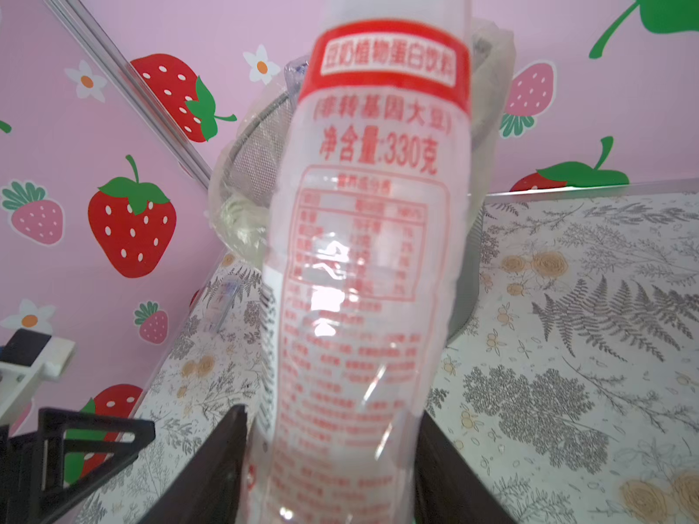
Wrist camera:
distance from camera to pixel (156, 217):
60 centimeters
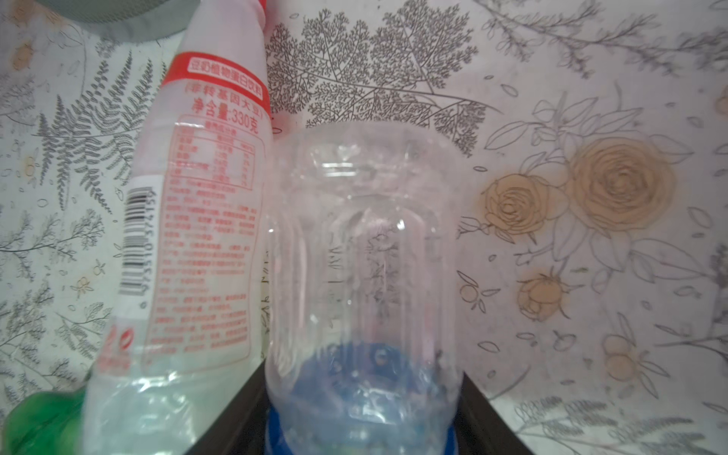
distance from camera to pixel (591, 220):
11 centimeters
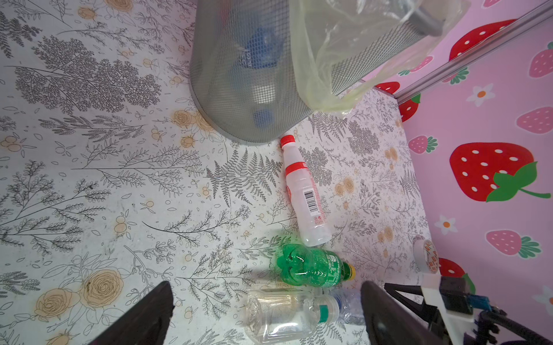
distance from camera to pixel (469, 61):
62 centimeters
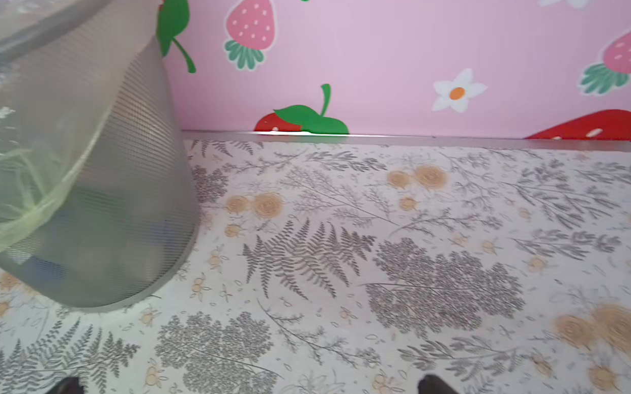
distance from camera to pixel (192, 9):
42 centimeters
